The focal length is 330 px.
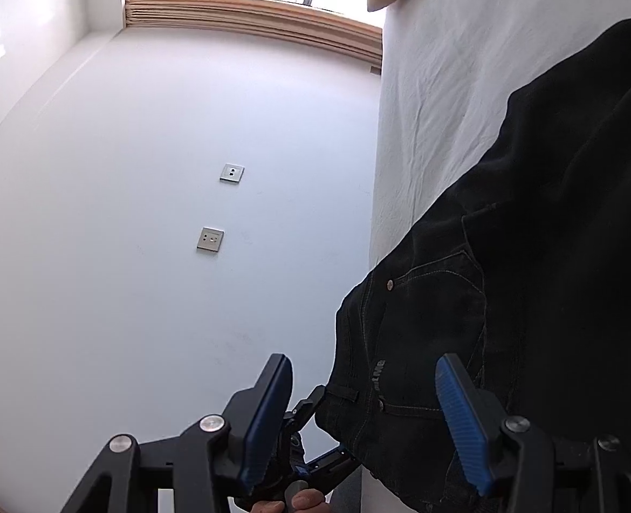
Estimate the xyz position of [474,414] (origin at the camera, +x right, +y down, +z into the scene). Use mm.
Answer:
(41, 42, 74)

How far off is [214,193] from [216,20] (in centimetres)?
157.4

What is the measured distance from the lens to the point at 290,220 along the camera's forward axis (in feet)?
4.540

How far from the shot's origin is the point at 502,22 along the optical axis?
0.738ft

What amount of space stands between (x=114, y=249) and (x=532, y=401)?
1.409 metres

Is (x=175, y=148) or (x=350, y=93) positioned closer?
(x=175, y=148)

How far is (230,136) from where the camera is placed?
1.523 meters

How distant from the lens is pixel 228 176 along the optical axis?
141.6 centimetres

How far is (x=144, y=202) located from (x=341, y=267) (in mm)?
896

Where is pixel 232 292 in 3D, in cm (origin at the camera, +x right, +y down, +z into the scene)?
(-31.0, 13.0, 120.1)

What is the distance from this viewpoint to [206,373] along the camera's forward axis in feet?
3.486

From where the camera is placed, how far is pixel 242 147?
4.938 ft

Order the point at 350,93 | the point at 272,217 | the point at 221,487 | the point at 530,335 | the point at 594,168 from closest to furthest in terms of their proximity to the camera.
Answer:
the point at 221,487, the point at 594,168, the point at 530,335, the point at 272,217, the point at 350,93

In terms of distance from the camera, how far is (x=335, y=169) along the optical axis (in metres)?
1.577

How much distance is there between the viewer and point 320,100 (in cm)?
181.2

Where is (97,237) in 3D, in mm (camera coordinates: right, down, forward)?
(-925, -91, 1181)

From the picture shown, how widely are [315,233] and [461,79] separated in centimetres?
110.0

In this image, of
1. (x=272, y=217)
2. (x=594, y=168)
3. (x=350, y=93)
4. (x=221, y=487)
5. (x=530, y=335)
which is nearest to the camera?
(x=221, y=487)

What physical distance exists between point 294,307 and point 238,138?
0.875m

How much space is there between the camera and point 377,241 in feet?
1.480

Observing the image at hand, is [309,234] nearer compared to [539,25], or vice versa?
[539,25]

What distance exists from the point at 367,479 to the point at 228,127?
1.612 meters

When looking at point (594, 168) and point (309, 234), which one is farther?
point (309, 234)
